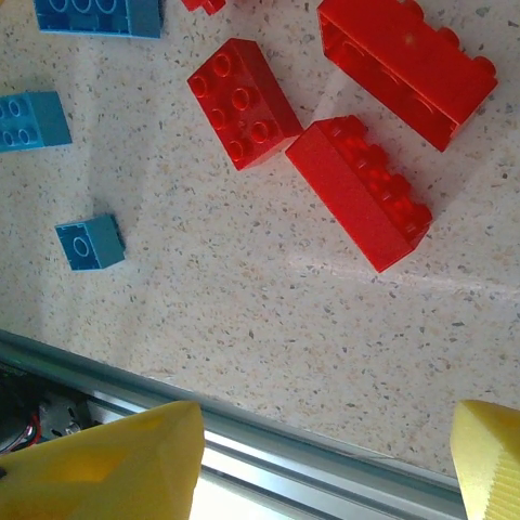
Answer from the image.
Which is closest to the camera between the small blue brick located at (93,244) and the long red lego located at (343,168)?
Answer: The long red lego
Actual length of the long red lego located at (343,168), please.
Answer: Approx. 62 mm
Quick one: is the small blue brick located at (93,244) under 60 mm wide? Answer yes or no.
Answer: Yes
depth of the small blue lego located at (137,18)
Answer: Approx. 193 mm
